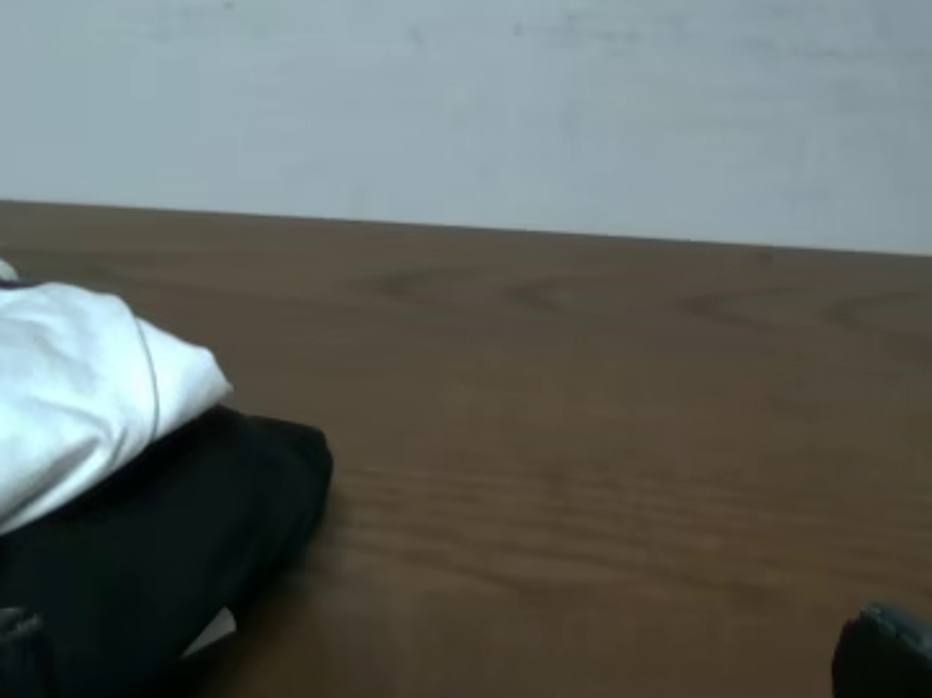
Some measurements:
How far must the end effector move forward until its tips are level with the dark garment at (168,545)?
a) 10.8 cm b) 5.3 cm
a
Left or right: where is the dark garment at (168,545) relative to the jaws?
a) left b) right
a
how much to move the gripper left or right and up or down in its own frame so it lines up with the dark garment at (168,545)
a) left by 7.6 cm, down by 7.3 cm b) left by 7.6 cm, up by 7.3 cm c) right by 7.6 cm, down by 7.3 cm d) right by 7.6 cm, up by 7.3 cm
a
